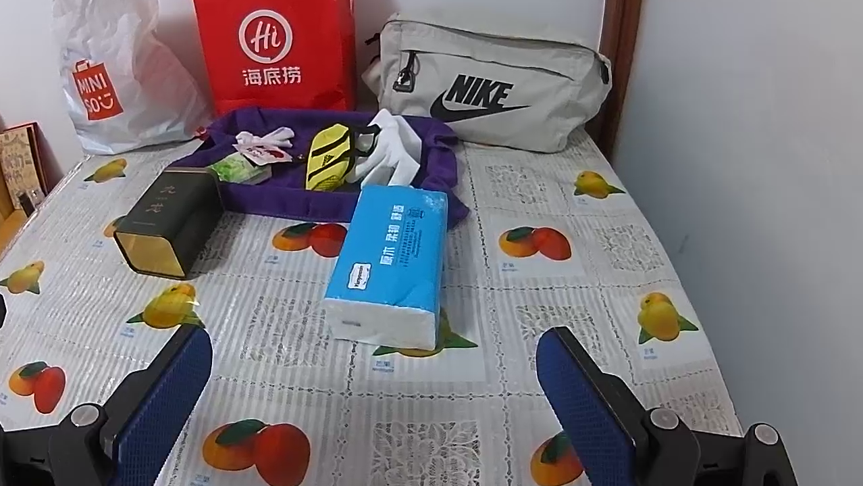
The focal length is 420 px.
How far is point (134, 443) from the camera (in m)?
0.064
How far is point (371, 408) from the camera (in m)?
0.295
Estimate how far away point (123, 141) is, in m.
0.599
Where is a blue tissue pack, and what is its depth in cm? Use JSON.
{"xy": [389, 253], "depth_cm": 34.9}
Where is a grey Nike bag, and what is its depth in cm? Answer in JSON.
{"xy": [488, 85], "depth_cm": 56.2}
